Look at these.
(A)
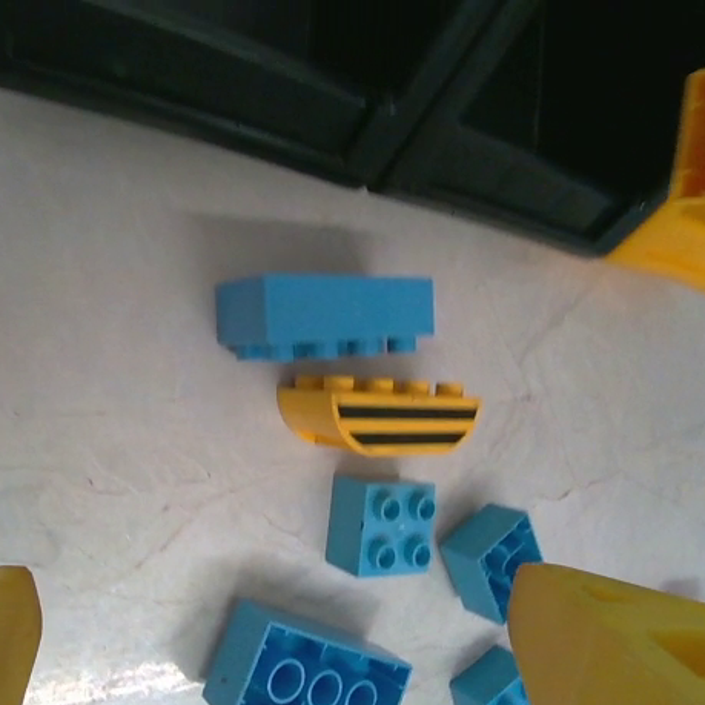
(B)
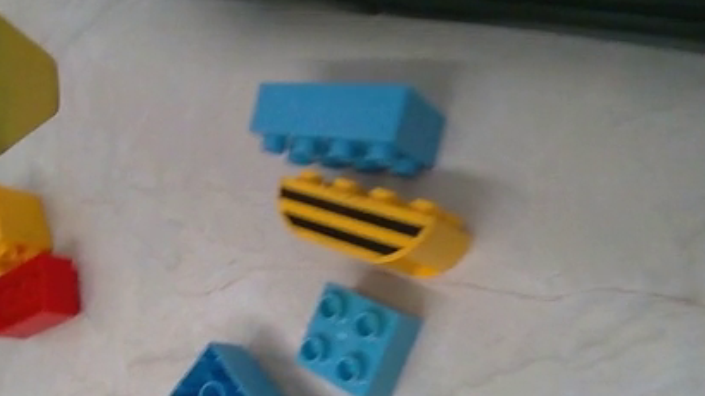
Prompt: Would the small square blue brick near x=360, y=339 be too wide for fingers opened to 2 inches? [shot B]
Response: No

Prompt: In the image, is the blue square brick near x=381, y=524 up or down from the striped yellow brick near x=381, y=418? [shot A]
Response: Down

